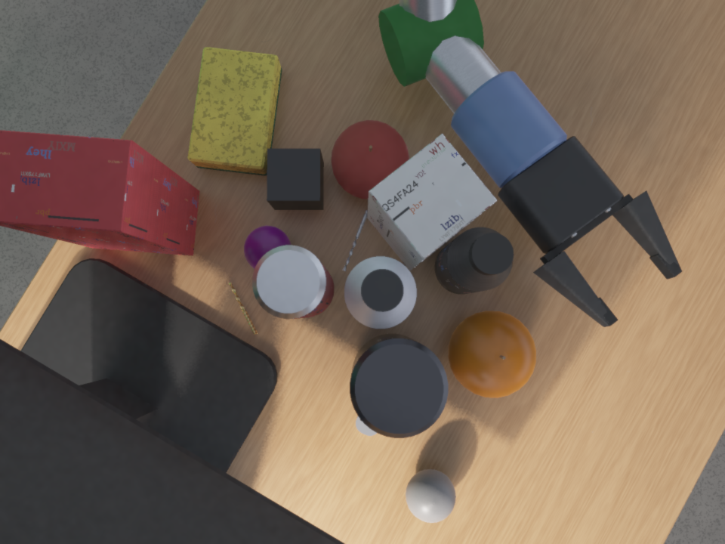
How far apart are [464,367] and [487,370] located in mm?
20

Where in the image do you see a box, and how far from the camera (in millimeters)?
[427, 202], 428 millimeters

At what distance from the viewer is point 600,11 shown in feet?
1.849

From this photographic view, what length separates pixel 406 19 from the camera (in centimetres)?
45.8

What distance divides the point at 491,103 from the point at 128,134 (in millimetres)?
342

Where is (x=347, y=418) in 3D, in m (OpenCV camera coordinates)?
(-0.014, 0.135, 0.536)

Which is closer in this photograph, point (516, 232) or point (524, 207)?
point (524, 207)

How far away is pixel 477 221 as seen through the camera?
54.9 centimetres

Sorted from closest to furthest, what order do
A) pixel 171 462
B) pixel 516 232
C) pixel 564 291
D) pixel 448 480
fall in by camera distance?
1. pixel 171 462
2. pixel 564 291
3. pixel 448 480
4. pixel 516 232

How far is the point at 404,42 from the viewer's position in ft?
1.503

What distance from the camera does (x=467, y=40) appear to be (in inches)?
18.32

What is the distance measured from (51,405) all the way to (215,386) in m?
0.158

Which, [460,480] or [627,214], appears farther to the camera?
[460,480]

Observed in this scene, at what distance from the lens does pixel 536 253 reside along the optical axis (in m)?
0.547

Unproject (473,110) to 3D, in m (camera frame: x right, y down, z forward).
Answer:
(0.086, -0.126, 0.452)

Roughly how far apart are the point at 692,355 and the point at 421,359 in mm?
286

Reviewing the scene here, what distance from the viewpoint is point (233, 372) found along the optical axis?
1.735 ft

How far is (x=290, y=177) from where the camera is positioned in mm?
505
